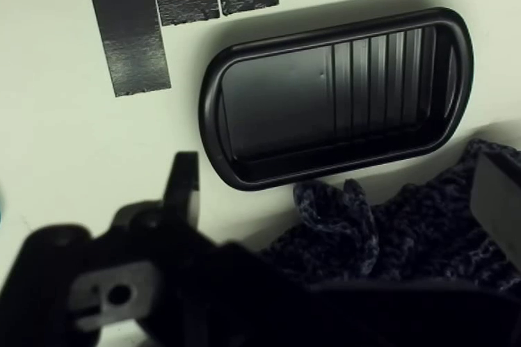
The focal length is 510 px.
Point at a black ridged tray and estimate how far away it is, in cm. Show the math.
Position in the image: (275, 96)
Opposite edges: (199, 127), (472, 71)
Size in pixels = √((472 − 199)² + (127 − 71)²) = 279 px
Actual size ≈ 25.9 cm
Distance = focal length × actual size / size in pixels = 510 × 25.9 / 279 = 47.3 cm
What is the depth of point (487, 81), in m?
0.517
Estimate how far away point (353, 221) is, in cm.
49.4
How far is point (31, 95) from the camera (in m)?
0.437
